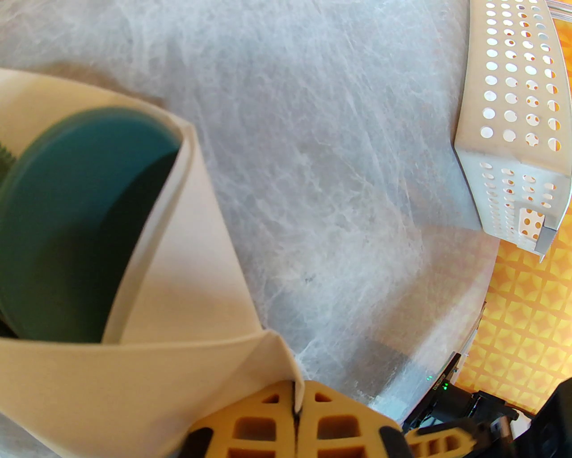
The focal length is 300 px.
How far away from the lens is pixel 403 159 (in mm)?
120

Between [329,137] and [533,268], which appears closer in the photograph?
[329,137]

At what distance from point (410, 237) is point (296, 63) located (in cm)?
10.6

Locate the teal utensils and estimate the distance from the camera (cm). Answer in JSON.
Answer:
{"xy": [80, 214], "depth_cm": 4.2}

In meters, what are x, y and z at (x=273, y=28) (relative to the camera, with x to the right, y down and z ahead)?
(-0.003, -0.054, 0.062)

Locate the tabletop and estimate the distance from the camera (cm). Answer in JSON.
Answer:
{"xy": [335, 156], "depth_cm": 9.0}

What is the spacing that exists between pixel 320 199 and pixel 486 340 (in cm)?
72.7

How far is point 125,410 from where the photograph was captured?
4.6cm

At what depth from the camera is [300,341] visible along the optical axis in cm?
10.4

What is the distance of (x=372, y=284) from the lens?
12.8cm

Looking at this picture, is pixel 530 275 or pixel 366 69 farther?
pixel 530 275

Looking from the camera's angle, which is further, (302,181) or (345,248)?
(345,248)

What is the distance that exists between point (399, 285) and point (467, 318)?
0.34m

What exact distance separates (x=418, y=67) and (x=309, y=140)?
0.08m

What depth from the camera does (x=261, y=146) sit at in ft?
0.23

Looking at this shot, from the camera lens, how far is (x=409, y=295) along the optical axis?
0.17 metres

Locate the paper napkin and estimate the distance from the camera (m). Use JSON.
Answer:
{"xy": [178, 286], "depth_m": 0.054}

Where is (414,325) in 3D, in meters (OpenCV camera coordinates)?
(0.090, 0.061, 0.191)

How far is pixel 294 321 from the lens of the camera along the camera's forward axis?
0.10 meters

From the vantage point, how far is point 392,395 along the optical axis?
220 millimetres
